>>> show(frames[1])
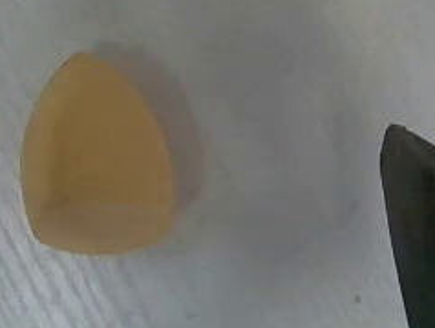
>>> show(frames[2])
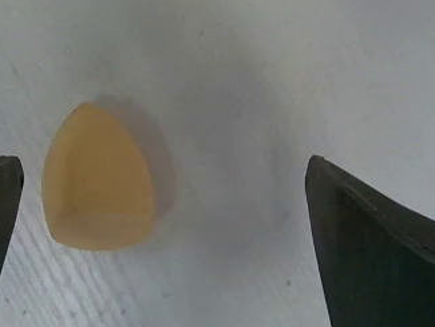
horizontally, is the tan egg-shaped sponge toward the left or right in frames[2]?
left
